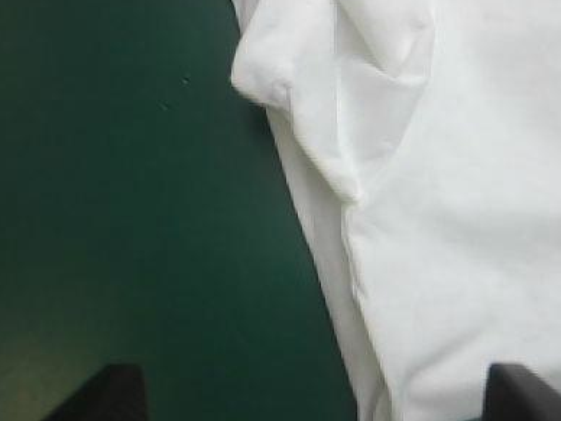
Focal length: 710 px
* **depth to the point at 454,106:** 288 mm.
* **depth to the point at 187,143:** 295 mm.
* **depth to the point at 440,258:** 282 mm.
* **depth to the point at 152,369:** 287 mm.
